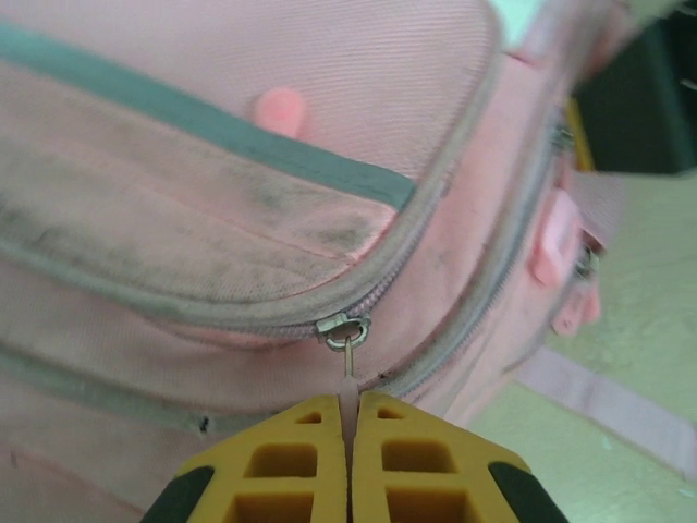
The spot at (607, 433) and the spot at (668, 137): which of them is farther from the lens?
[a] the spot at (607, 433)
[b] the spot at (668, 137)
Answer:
a
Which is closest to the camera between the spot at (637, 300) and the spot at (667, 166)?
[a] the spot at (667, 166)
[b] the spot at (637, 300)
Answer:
a
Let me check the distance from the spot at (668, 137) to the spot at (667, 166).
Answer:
1.0cm.
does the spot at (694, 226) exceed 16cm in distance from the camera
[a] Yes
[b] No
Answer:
a
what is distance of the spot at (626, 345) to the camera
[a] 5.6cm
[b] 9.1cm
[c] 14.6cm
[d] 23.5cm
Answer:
d
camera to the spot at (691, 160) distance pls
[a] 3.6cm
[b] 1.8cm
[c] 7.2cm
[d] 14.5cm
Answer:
d
